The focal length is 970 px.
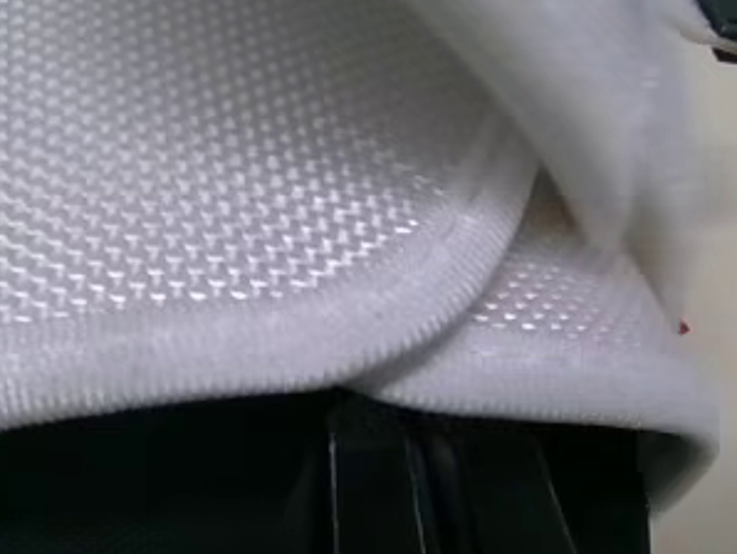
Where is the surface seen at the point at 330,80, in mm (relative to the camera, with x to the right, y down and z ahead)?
(-3, -14, 72)

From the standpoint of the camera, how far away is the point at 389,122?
74mm

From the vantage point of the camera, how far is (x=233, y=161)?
0.070 metres

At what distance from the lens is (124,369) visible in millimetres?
61

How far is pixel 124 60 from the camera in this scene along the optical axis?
0.075 m

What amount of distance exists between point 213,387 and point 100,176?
0.019 meters

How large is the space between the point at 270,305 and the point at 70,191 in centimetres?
1.8

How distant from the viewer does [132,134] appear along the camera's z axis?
0.071 m

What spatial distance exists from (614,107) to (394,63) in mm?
18

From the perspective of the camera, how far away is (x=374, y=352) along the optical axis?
68mm

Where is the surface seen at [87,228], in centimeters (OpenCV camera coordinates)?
(-1.9, -0.3, 6.7)

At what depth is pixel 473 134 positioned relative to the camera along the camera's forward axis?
76 mm

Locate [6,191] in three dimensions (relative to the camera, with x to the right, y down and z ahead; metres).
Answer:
(-0.026, -0.006, 0.070)

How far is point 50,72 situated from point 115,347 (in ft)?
0.085

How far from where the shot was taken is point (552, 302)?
0.077 meters

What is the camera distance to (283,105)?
2.82 inches

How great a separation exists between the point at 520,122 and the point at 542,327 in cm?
1.6
